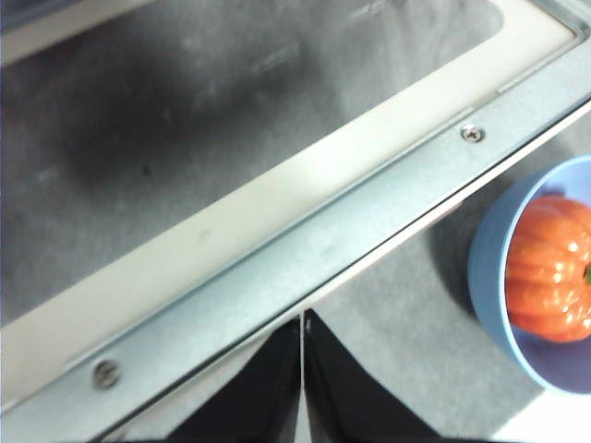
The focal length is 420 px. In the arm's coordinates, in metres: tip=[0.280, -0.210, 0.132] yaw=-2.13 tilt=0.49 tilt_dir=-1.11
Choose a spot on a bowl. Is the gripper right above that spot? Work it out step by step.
Bowl: at (559, 366)
Going straight down, the gripper lands at: (249, 286)
Error right in the image ≈ 0.184 m
Error up in the image ≈ -0.051 m
Image right, in the arm's axes = (cos(yaw), sin(yaw)) = (cos(-2.13), sin(-2.13)) = (-0.531, -0.848)
Image up, in the arm's axes = (-sin(yaw), cos(yaw)) = (0.848, -0.531)
Move = error right × image right + error up × image up = 0.184 × (-0.531, -0.848) + (-0.051) × (0.848, -0.531) = (-0.141, -0.129) m
New position = tip + move = (0.280, -0.210) + (-0.141, -0.129) = (0.139, -0.339) m
Distance to move = √((-0.141)² + (-0.129)²) = 0.191 m
Lined up (within 0.02 m)? 0.191 ≥ 0.02, so no
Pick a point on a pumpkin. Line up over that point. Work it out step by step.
Pumpkin: at (548, 258)
Going straight down, the gripper lands at: (249, 286)
Error right in the image ≈ 0.152 m
Error up in the image ≈ 0.015 m
Image right, in the arm's axes = (cos(yaw), sin(yaw)) = (cos(-2.13), sin(-2.13)) = (-0.531, -0.848)
Image up, in the arm's axes = (-sin(yaw), cos(yaw)) = (0.848, -0.531)
Move = error right × image right + error up × image up = 0.152 × (-0.531, -0.848) + 0.015 × (0.848, -0.531) = (-0.068, -0.137) m
New position = tip + move = (0.280, -0.210) + (-0.068, -0.137) = (0.212, -0.347) m
Distance to move = √((-0.068)² + (-0.137)²) = 0.153 m
Lined up already (within 0.02 m)? 0.153 ≥ 0.02, so no
